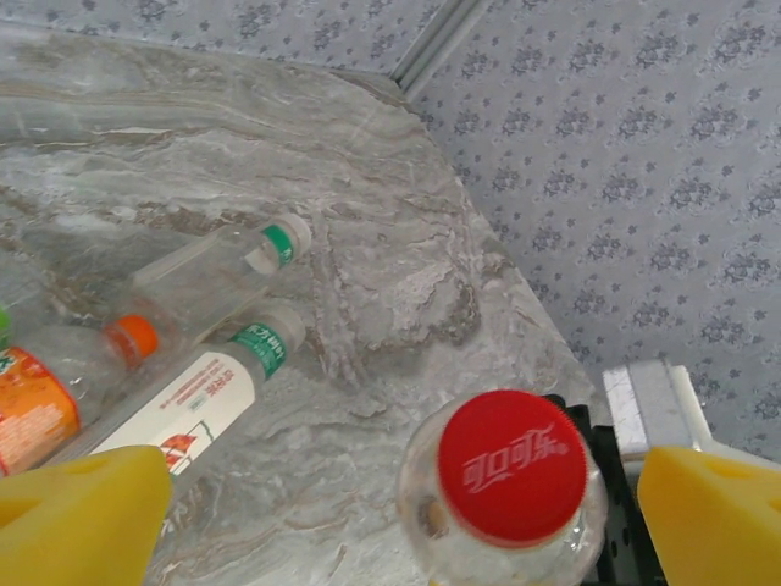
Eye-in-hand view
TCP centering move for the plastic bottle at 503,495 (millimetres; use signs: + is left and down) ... -20, +4
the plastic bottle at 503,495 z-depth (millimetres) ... 93
